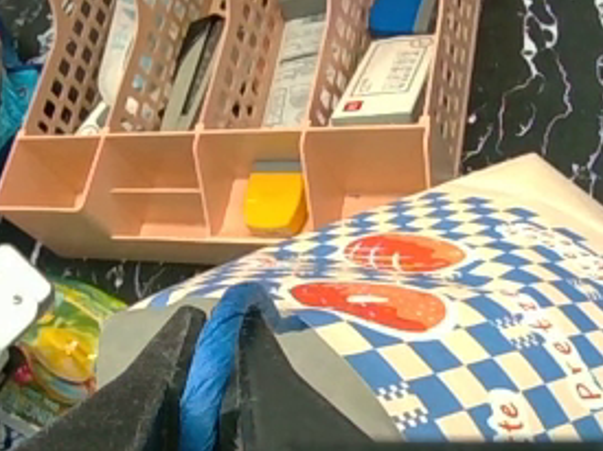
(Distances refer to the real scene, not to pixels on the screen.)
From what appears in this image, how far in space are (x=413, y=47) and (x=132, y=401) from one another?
55.6 centimetres

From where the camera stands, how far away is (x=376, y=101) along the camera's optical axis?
57.5cm

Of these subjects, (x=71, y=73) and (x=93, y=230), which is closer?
(x=93, y=230)

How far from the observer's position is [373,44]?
64.4 centimetres

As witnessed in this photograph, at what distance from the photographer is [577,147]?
1.936 ft

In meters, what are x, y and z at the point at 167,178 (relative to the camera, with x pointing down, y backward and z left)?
(-0.035, -0.633, 0.099)

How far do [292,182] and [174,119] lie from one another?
5.67 inches

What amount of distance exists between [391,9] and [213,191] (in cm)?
19.8

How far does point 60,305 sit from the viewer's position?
2.059 feet

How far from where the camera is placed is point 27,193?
651 millimetres

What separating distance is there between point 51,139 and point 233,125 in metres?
0.14

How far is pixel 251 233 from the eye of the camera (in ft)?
2.00

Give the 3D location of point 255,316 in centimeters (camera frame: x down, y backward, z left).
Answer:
(1.5, -14.2, 0.8)

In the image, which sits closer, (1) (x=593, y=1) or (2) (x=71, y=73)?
(1) (x=593, y=1)

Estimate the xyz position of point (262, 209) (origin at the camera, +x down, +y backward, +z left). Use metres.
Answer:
(-0.011, -0.597, 0.028)

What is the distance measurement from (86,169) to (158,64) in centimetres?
11.6

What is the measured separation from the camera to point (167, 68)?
715mm

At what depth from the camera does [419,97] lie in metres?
0.57

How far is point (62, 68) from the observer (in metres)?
0.71

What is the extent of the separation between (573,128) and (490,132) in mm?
56
